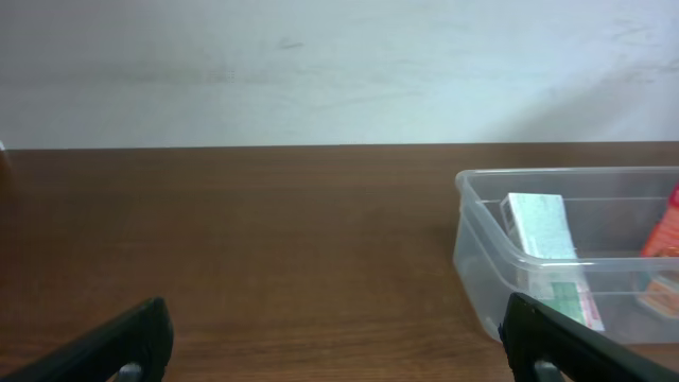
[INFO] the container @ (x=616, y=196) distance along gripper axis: 24 centimeters
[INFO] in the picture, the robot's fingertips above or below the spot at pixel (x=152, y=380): Above
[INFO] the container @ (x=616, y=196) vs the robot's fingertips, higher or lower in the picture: Higher
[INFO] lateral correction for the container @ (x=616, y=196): Right
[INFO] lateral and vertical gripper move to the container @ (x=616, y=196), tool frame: 28 centimeters to the right; 8 centimeters down
